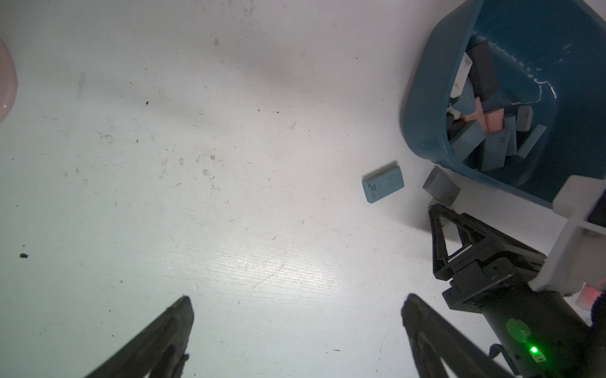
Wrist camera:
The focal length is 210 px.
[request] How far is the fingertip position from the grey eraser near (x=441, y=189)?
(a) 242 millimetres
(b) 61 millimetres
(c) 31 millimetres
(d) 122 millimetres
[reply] a
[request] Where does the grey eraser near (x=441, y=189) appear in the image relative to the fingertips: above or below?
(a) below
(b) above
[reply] b
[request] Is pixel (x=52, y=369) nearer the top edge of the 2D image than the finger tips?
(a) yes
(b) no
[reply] b
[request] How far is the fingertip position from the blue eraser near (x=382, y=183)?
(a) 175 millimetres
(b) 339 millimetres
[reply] a
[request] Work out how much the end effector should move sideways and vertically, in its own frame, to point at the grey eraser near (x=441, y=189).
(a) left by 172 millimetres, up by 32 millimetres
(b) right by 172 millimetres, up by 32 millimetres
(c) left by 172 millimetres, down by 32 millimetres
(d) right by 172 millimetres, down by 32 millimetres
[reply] d
